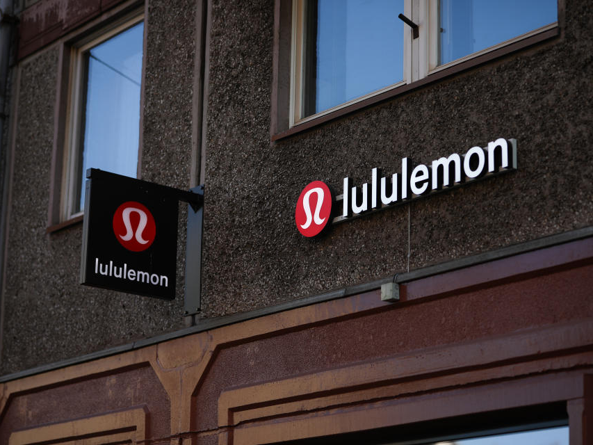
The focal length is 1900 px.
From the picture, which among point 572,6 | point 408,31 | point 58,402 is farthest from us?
point 58,402

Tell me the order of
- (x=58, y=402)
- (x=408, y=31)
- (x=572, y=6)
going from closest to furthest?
(x=572, y=6)
(x=408, y=31)
(x=58, y=402)

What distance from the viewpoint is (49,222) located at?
54.6ft

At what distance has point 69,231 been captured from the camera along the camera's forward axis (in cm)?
1622

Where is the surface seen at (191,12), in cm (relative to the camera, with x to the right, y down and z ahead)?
(-85, -169, 1533)

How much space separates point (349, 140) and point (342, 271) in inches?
36.7

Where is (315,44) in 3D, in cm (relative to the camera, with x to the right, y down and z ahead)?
(14, -131, 1399)

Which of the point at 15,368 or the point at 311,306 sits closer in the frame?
the point at 311,306

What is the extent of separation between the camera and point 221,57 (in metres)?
14.5

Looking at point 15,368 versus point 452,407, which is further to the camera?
point 15,368

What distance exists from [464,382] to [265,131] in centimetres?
366

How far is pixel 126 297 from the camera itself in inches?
594

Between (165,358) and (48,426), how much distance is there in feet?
6.53

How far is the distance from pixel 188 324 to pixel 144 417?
751mm

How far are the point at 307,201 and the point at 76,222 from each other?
378cm

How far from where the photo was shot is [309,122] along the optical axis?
13.0 m

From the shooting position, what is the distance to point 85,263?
12.7 m

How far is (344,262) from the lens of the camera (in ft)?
39.9

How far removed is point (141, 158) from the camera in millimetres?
15496

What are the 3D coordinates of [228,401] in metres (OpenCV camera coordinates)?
(-0.46, 1.22, 12.96)

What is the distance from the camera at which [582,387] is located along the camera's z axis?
31.0 feet

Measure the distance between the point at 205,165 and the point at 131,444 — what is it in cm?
217
